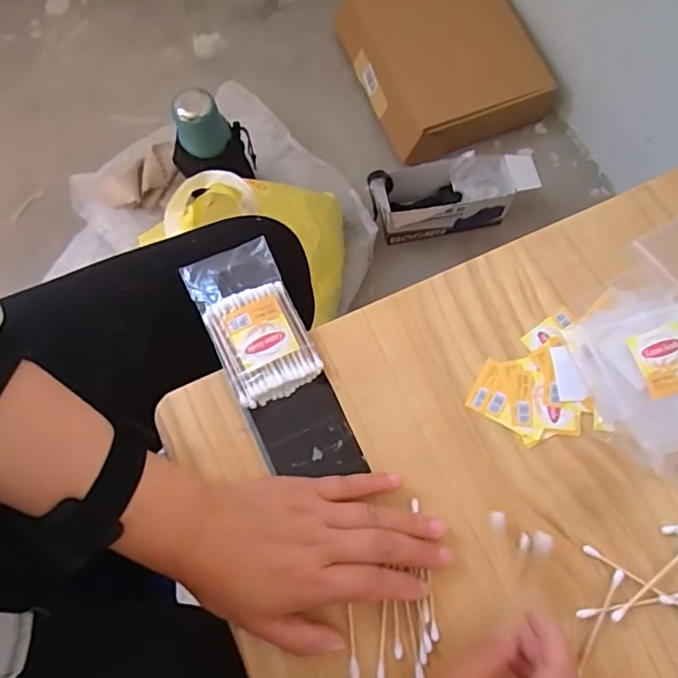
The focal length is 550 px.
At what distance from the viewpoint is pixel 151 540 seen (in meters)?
0.296

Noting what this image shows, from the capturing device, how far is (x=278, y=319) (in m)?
0.380

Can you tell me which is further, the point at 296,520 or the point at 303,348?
the point at 303,348

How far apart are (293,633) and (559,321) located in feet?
0.884

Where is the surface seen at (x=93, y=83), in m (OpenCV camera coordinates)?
(-0.512, -0.533, 1.153)

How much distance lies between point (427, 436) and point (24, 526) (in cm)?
24.0

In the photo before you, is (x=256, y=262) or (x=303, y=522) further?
(x=256, y=262)

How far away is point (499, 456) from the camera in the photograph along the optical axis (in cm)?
36.3

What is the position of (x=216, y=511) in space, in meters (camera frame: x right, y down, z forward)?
(-0.071, 0.099, 0.318)

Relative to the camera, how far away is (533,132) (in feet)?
3.591

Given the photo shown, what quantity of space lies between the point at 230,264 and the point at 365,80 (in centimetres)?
84.8

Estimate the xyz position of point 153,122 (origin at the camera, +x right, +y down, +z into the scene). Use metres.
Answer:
(-0.362, -0.423, 1.079)

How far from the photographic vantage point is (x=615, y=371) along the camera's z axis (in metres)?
0.369

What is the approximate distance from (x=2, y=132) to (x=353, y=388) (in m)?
1.153

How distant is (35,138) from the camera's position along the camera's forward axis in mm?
1148

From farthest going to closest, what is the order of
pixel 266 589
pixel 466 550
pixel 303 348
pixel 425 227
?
pixel 425 227 > pixel 303 348 > pixel 466 550 > pixel 266 589

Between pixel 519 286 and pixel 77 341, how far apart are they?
0.333 m

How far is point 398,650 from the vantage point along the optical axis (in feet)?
1.080

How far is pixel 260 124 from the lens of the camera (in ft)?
3.447

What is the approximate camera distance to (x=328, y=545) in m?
0.317

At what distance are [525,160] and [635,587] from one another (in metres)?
0.765

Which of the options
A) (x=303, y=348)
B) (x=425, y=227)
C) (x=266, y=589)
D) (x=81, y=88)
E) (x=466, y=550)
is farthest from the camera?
(x=81, y=88)

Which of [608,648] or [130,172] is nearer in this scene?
[608,648]
